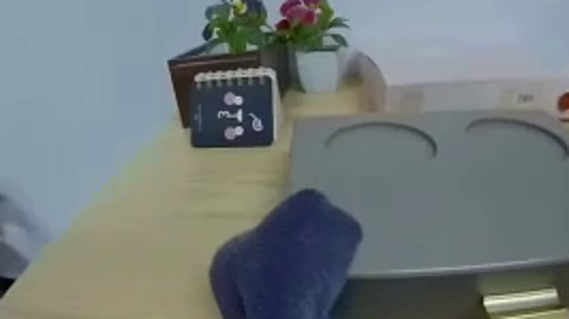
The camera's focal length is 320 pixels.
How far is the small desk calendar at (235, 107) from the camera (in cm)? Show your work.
Real span: about 10.4 cm
Edge pixels: (191, 107), (279, 107)
Apparent span = 279 - 191 = 88 px
Depth = focal length * real span / apparent span = 320 * 10.4 / 88 = 37.8 cm
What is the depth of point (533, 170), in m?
0.180
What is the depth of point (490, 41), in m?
0.506
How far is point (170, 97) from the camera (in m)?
0.623
